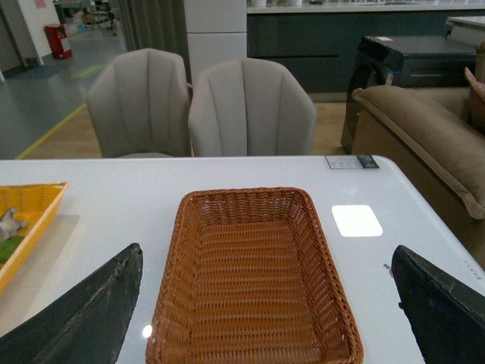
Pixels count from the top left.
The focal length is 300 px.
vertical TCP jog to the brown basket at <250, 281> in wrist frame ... down by 303 millimeters
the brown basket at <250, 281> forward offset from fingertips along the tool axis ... 262 millimeters
